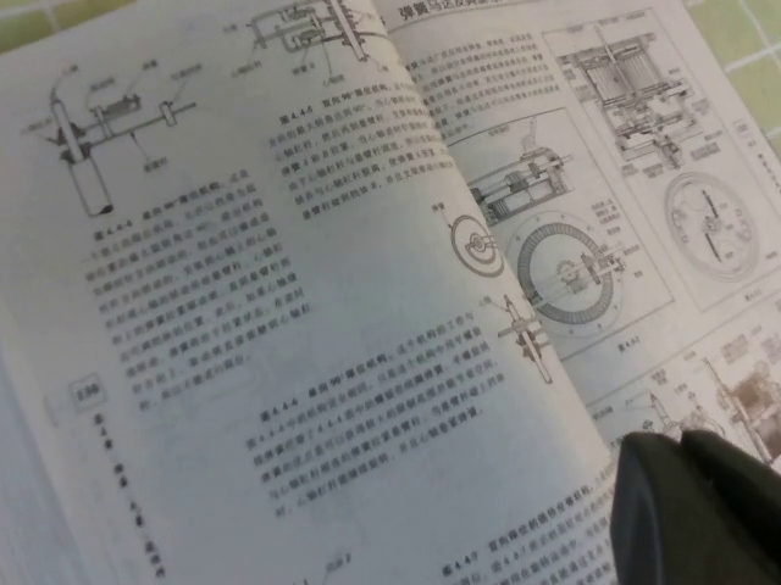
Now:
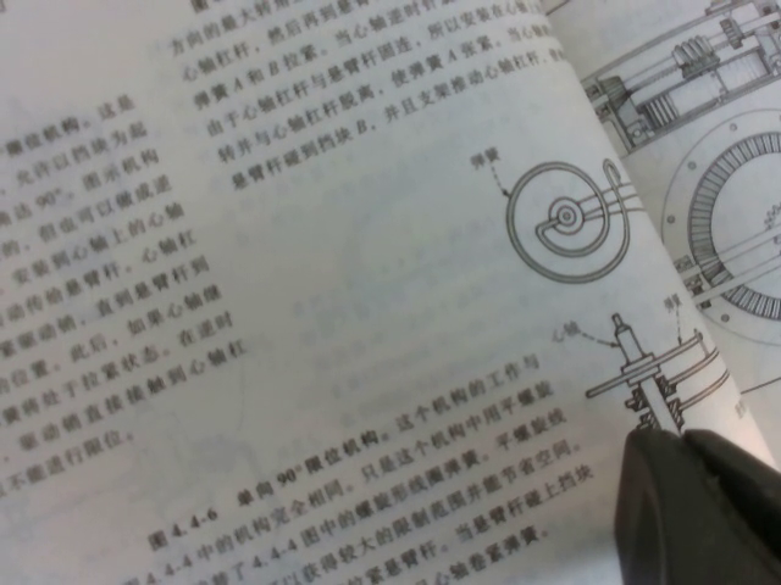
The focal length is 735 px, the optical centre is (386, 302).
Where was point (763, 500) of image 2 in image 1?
on the gripper
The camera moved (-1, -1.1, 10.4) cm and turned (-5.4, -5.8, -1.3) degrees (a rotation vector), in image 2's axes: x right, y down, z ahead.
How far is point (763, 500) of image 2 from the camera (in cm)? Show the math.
In image 1: it moves with the camera, so can't triangulate
Estimated depth ≈ 8.8 cm
